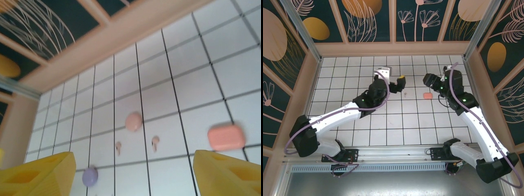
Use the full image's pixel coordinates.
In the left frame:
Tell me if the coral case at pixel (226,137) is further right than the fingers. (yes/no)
yes

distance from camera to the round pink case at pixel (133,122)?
roughly 43.6cm

